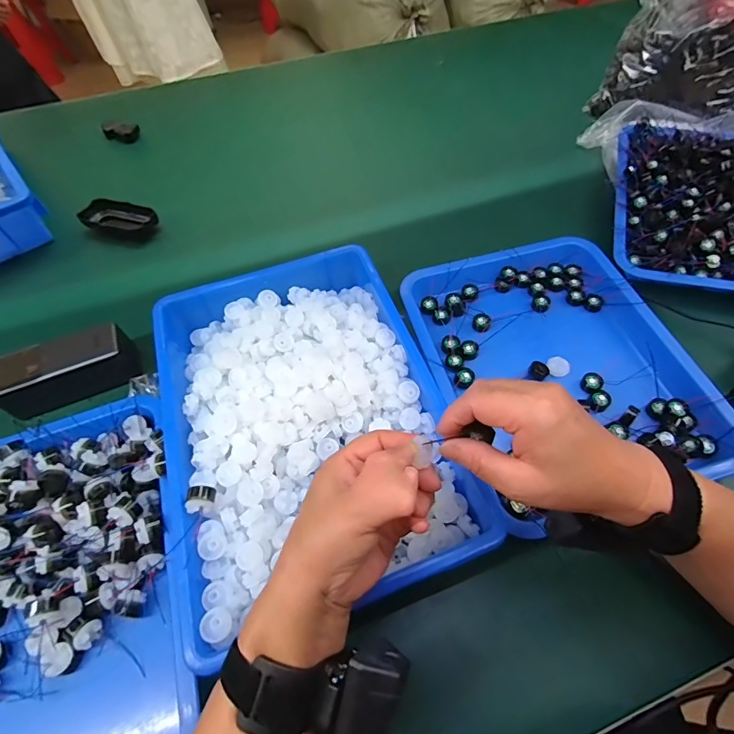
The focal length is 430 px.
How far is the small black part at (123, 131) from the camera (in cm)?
78.1
